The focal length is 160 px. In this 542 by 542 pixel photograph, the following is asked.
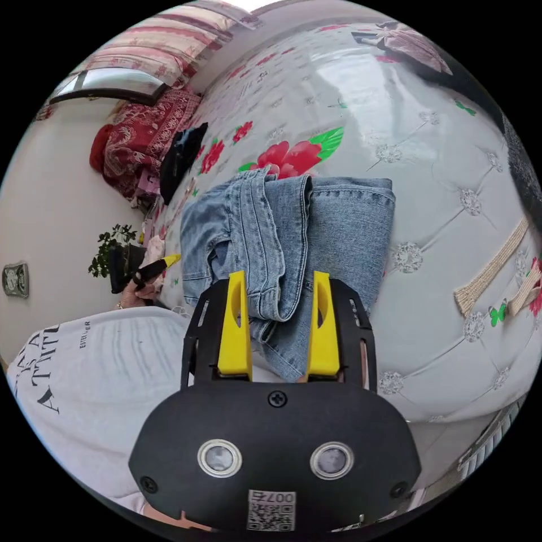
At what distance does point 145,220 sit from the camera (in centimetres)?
105.9

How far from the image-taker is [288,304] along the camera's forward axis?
0.166m

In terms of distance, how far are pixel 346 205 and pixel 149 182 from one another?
4.763 ft

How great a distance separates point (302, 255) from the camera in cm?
16.7

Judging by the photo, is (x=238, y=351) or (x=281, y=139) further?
(x=281, y=139)

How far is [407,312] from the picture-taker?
0.128 meters

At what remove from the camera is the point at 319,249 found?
16.1 cm

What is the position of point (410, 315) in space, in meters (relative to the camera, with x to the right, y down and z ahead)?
(0.146, 0.039, 0.126)

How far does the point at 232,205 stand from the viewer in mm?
222

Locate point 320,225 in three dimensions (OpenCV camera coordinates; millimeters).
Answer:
(52, -56, 159)

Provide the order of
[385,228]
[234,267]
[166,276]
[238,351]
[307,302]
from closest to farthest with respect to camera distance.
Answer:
1. [238,351]
2. [385,228]
3. [307,302]
4. [234,267]
5. [166,276]

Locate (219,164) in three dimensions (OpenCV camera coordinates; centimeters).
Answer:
(-15.6, -33.9, 38.8)

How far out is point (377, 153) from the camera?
14.1 cm

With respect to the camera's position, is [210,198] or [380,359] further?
[210,198]

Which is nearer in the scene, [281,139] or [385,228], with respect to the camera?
[385,228]

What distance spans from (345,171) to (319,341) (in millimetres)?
214

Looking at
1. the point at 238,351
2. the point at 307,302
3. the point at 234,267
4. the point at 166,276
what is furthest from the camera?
the point at 166,276

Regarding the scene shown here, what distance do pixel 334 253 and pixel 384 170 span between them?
133 millimetres

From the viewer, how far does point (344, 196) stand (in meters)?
0.142

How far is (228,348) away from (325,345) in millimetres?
45

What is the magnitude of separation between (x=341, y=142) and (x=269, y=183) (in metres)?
0.132

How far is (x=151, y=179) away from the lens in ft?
2.936

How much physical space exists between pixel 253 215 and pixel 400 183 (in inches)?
7.55
